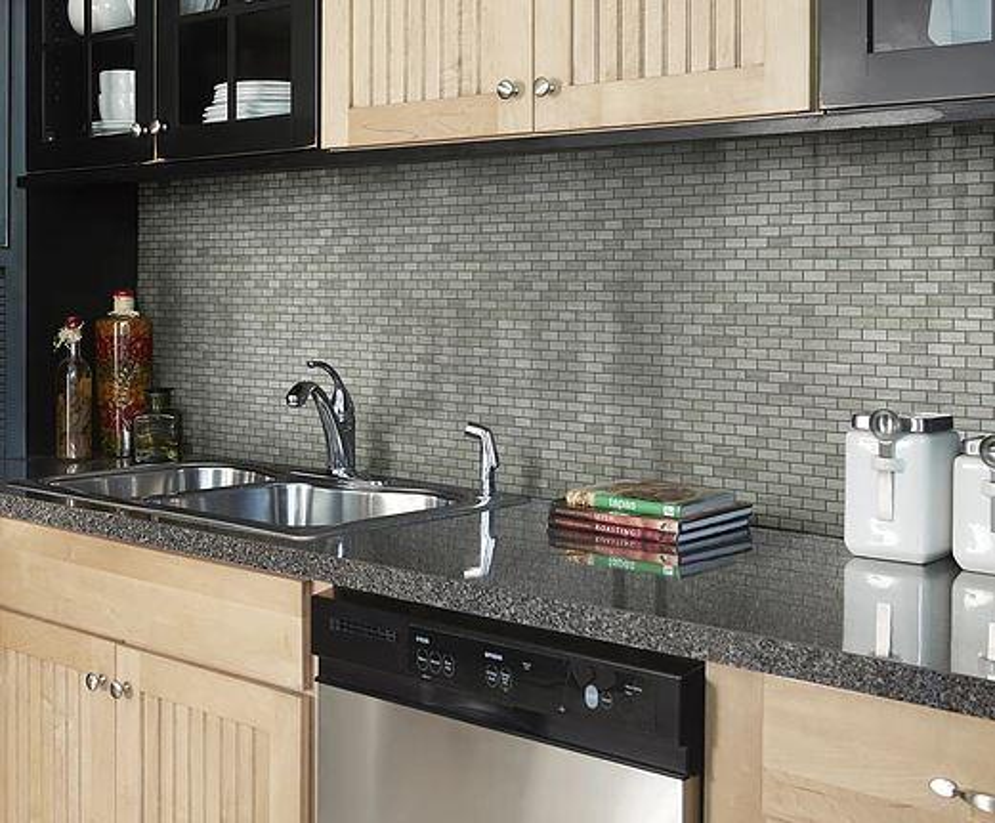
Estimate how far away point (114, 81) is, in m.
2.904
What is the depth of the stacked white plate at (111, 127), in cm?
293.2
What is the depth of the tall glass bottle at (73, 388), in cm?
312.7
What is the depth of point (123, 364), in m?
3.178
